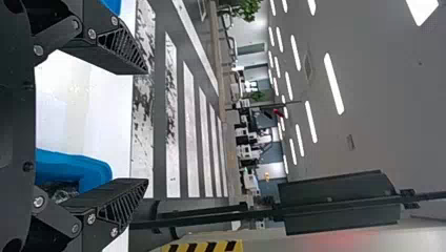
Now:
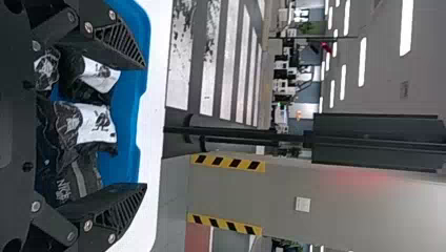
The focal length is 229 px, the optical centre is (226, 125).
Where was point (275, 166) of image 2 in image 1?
[252, 242]
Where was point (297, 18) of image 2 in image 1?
[248, 89]
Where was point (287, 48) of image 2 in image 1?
[244, 116]
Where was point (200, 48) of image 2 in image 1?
[161, 133]
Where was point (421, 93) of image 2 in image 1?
[364, 144]
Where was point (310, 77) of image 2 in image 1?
[270, 138]
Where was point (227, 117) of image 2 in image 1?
[196, 193]
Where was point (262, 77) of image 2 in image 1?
[225, 146]
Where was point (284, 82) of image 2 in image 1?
[247, 147]
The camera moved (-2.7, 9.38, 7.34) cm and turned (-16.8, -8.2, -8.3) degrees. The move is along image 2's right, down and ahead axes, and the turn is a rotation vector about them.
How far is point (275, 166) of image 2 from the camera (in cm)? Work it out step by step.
Same point in image 1: (252, 242)
Lens distortion: small
With the camera's turn undone = (252, 242) rotated by (16.8, 8.2, 8.3) degrees = (270, 173)
Shift in y = 173 - 166 = 7 px, too small to triangulate
Depth by eye ~ 223.2 cm
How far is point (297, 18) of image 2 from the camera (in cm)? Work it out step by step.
Same point in image 1: (248, 89)
Lens distortion: small
With the camera's turn undone = (248, 89) rotated by (16.8, 8.2, 8.3) degrees = (297, 19)
Shift in y = 19 - 18 = 1 px, too small to triangulate
Depth by eye ~ 757.8 cm
